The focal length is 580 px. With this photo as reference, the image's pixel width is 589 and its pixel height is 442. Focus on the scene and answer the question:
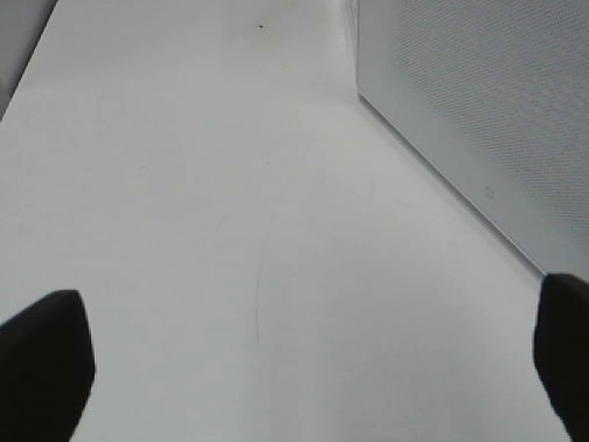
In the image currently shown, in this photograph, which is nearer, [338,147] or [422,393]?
[422,393]

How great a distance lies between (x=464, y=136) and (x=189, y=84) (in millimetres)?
293

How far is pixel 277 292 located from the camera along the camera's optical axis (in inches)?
16.29

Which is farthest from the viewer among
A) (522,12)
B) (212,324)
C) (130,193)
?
(130,193)

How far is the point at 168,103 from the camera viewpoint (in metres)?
0.562

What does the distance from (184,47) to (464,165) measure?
1.132 feet

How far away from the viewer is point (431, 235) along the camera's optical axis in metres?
0.433

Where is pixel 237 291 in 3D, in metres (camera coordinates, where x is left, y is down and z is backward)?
(0.040, 0.051, -0.417)

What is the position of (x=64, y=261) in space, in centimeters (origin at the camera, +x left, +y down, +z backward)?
(17.4, 3.0, -44.9)

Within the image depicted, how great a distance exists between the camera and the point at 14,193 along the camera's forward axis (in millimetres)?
502

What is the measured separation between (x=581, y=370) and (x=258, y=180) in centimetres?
39.5

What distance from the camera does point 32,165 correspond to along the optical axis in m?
0.522

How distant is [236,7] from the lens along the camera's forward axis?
26.21 inches

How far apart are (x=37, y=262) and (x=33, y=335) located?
38.1cm

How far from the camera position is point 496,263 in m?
0.412

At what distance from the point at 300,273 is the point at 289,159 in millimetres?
119

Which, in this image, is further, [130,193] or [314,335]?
[130,193]

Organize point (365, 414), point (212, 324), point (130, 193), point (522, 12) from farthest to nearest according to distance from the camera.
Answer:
point (130, 193) → point (212, 324) → point (365, 414) → point (522, 12)

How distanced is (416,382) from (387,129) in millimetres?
236

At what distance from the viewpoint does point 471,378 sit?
0.361m

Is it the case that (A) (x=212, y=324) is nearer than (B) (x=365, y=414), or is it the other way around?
(B) (x=365, y=414)

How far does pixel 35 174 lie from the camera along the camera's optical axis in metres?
0.514

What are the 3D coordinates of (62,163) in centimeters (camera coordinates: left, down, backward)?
(20.6, -5.2, -52.1)
